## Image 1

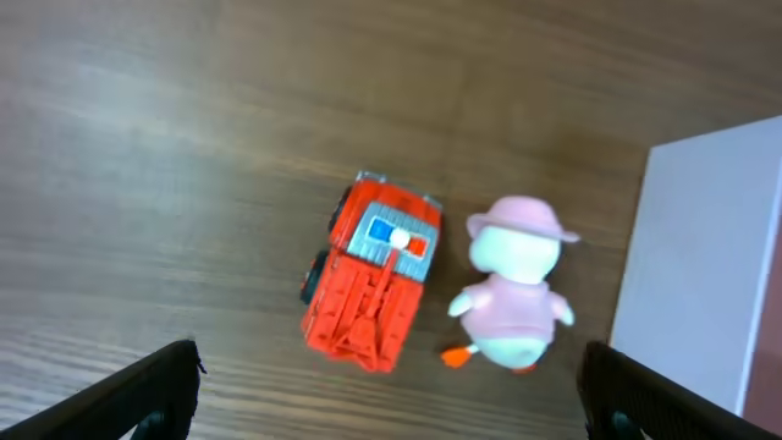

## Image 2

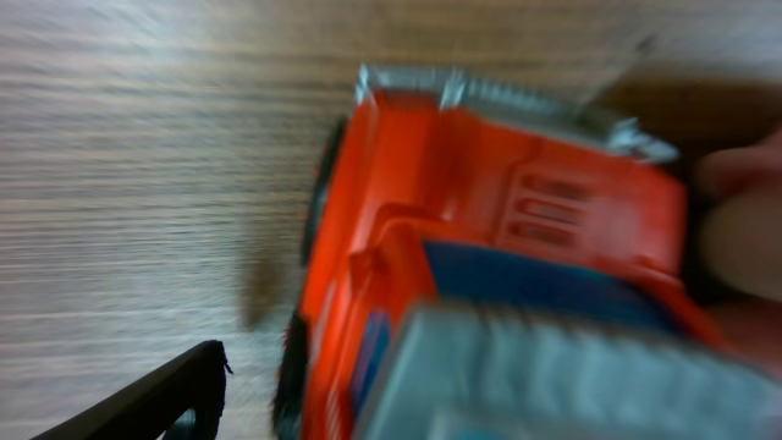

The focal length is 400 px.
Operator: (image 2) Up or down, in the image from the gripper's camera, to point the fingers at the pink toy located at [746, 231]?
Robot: up
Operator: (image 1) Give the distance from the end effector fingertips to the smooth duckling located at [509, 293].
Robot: 152mm
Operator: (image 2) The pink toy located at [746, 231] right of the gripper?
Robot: yes
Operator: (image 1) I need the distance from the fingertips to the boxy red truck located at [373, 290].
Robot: 93mm
